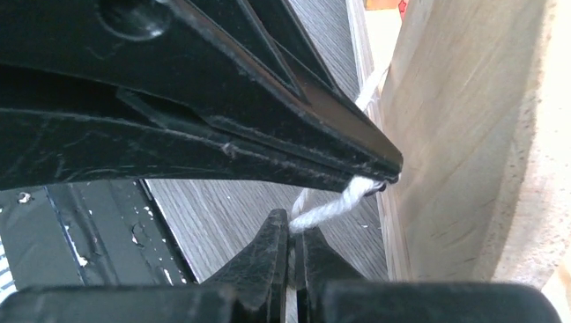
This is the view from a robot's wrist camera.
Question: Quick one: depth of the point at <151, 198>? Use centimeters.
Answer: 28.5 centimeters

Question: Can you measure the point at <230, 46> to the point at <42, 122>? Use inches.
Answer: 1.2 inches

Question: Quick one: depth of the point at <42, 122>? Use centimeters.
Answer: 5.9 centimeters

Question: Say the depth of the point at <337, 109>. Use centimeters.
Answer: 9.8 centimeters

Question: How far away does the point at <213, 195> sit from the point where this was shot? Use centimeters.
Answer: 28.1 centimeters

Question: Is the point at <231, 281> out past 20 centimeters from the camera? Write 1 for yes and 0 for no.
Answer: 0

